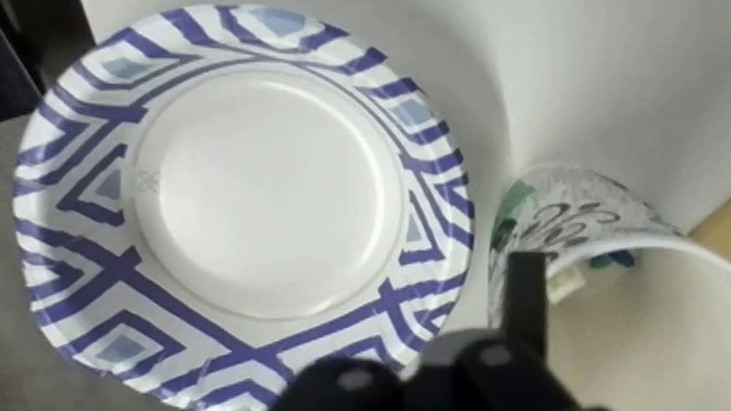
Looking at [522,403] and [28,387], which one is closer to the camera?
[522,403]

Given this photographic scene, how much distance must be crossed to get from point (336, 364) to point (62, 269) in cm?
22.0

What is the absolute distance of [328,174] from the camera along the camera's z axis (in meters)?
0.341

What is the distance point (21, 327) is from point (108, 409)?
0.181 m

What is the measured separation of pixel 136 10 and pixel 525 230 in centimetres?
16.0

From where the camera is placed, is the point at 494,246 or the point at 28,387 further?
the point at 28,387

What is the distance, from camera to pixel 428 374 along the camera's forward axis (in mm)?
127

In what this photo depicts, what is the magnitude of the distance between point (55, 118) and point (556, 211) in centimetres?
16.2

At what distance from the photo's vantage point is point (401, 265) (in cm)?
33.7

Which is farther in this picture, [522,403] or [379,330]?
[379,330]

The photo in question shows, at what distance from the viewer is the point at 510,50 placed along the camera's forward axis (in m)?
0.332

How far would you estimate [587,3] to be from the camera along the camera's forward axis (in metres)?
0.325

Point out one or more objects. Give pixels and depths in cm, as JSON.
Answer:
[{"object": "patterned paper cup", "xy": [653, 341], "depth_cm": 31.9}, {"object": "patterned paper bowl", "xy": [267, 192], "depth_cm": 34.3}]

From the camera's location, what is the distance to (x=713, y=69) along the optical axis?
1.090ft

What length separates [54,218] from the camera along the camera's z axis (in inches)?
12.38

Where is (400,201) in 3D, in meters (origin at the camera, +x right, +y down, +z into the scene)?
(0.014, -0.001, 0.340)

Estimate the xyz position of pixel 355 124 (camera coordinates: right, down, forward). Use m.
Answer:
(-0.003, -0.030, 0.334)

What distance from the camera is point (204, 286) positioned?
35.2cm
